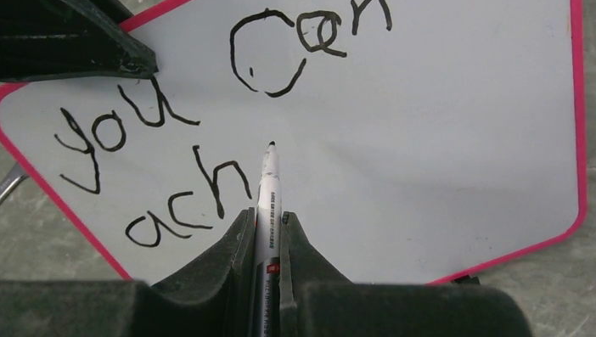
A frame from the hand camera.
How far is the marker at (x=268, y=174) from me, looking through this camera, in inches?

Roughly 6.4 in.

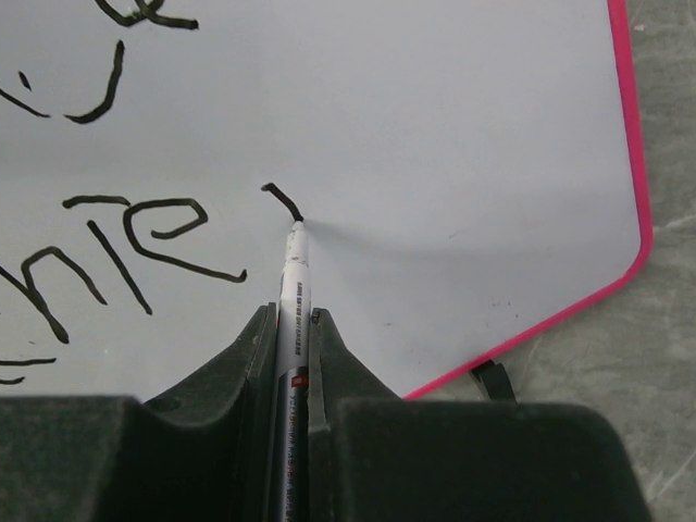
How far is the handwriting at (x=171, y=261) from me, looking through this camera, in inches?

Roughly 7.1 in.

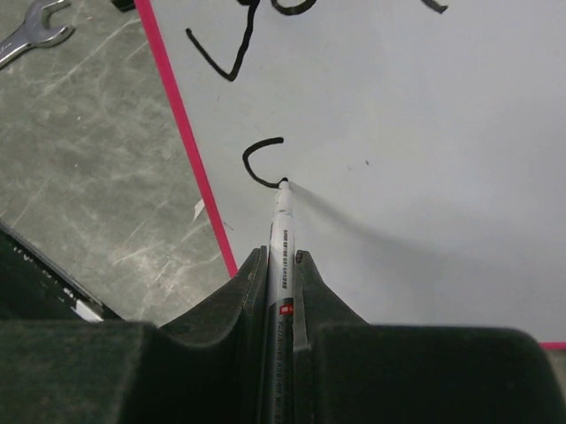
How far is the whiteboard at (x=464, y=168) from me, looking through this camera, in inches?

Roughly 6.6 in.

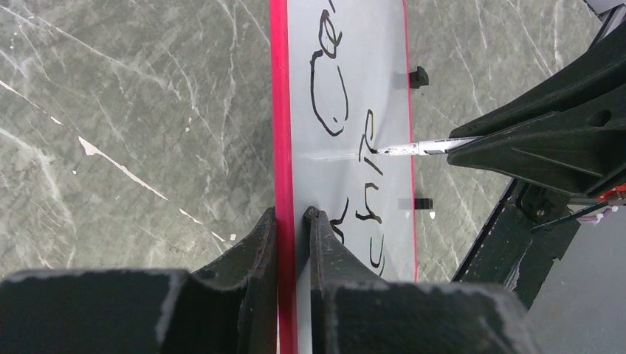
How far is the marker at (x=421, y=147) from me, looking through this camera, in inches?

Roughly 8.6 in.

